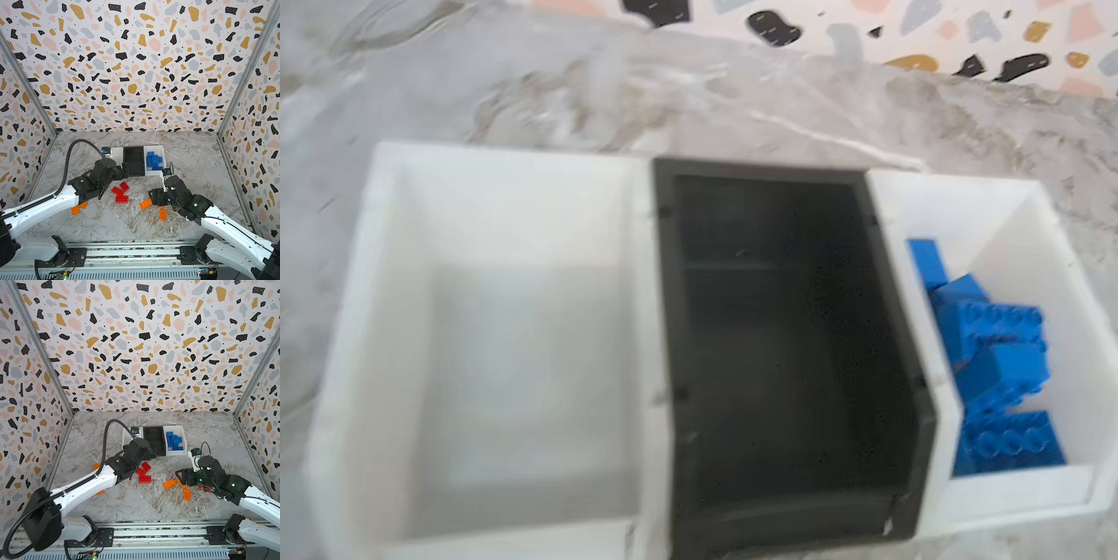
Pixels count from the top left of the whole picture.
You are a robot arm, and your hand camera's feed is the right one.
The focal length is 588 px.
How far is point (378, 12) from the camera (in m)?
0.40
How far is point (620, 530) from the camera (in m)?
0.24
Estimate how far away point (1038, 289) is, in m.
0.36
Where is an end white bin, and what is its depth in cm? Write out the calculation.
Location: (1102, 382)
Edge pixels: (990, 178), (1036, 520)
Size in pixels = √((1036 − 990)² + (520 − 178)²) = 345 px
Physical size ≈ 18.4 cm
Distance from the camera = focal length × physical size / size in pixels = 588 × 18.4 / 345 = 31.4 cm
